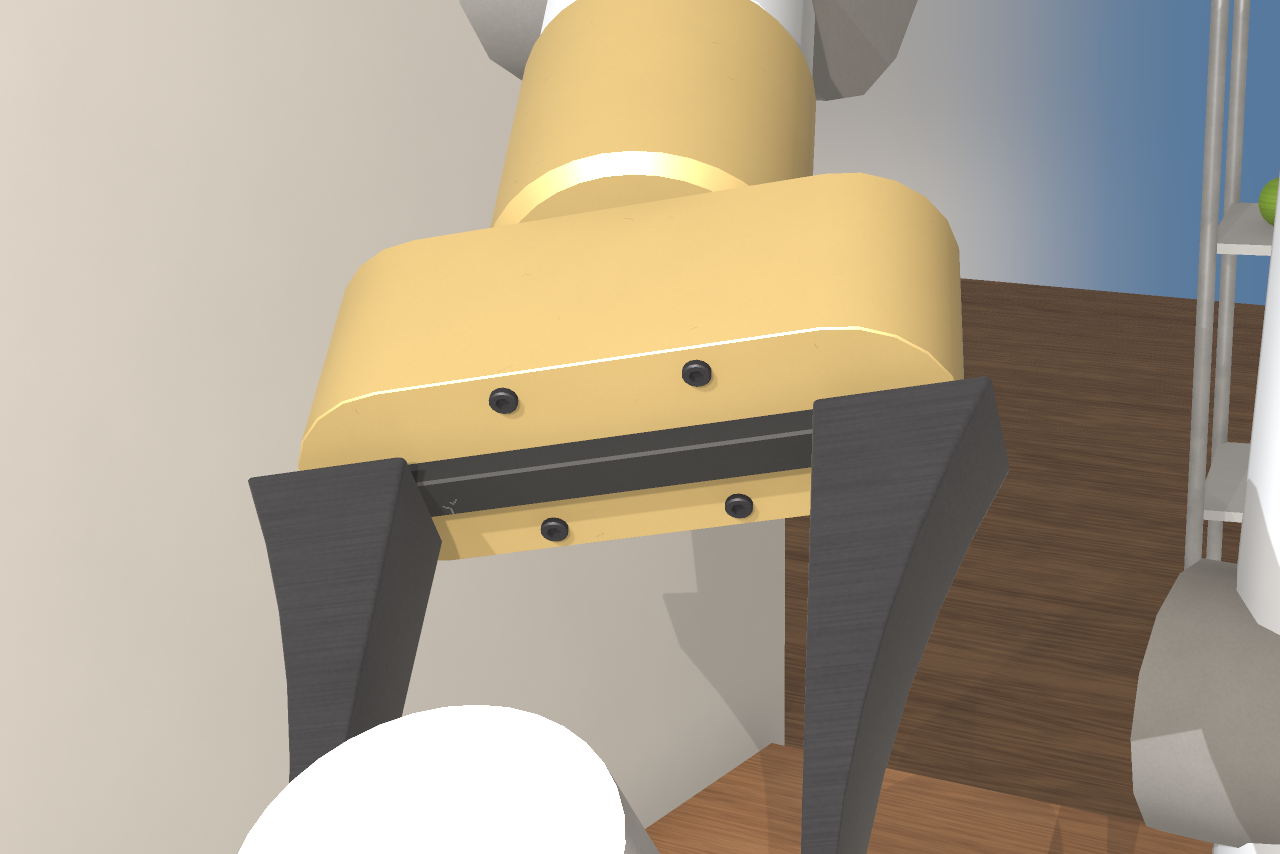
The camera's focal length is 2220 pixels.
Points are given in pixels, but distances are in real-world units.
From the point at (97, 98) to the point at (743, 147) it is 0.26 metres.
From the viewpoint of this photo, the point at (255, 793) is 0.69 metres away.
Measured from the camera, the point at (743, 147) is 0.41 metres away.
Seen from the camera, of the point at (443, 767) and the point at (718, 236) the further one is the point at (718, 236).
